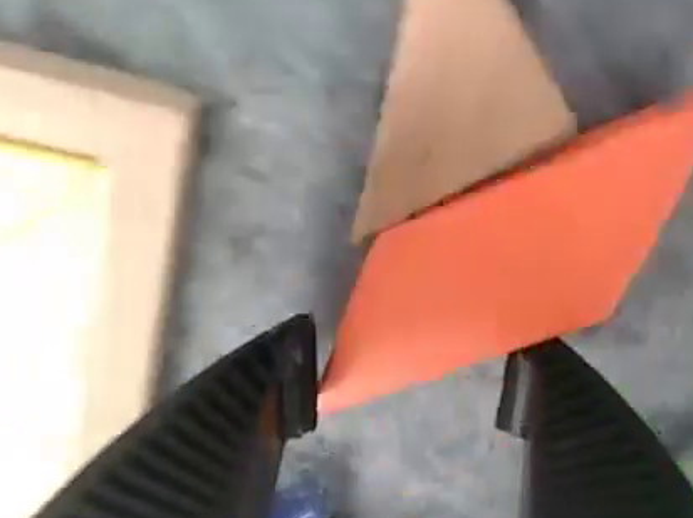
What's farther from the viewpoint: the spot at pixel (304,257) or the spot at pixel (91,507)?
the spot at pixel (304,257)
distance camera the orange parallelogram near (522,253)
about 10.1 cm
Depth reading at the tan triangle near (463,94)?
about 9.4 cm
